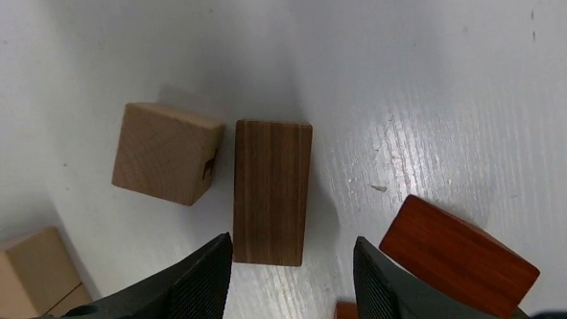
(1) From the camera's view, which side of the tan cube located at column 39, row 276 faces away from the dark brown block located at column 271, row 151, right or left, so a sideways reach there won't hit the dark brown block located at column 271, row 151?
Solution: Left.
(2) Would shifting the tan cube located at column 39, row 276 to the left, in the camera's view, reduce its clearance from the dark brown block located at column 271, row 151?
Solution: No.
